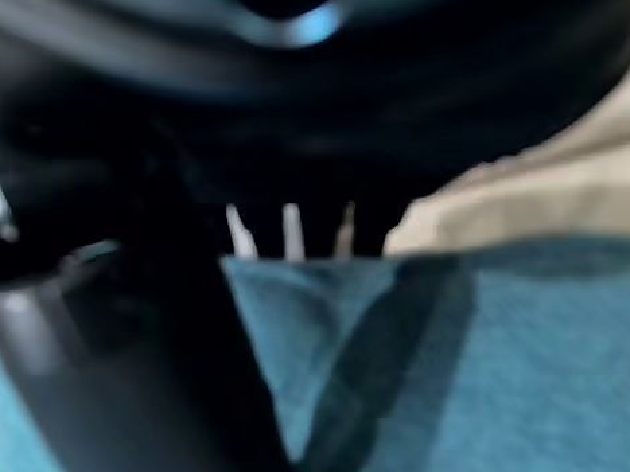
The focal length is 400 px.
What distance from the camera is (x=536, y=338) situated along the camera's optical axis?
80mm

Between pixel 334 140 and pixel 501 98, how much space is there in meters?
0.025

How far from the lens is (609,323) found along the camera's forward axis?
76 mm

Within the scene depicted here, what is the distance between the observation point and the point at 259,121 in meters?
0.059

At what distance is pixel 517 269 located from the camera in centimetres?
8.4

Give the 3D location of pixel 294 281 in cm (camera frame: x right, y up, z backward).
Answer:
(-0.6, -1.2, -10.7)

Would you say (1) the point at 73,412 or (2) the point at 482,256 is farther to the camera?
(2) the point at 482,256

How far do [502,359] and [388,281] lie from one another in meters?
0.028

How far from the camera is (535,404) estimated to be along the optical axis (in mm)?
75

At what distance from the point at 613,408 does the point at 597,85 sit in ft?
0.182

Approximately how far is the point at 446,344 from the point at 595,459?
0.031 metres

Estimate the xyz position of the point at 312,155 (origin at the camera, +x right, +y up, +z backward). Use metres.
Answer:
(0.000, 0.013, -0.069)

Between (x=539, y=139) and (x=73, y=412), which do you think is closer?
(x=73, y=412)

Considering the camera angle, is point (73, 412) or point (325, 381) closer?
point (73, 412)

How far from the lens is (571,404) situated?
0.239 ft

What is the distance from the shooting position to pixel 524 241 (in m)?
0.090

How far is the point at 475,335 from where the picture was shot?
0.084m

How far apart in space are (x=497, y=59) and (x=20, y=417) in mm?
142

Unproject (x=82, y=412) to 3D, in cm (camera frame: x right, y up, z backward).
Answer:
(-3.1, -2.4, -5.2)

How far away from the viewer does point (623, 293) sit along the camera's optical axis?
76 millimetres

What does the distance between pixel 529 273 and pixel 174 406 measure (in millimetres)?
72
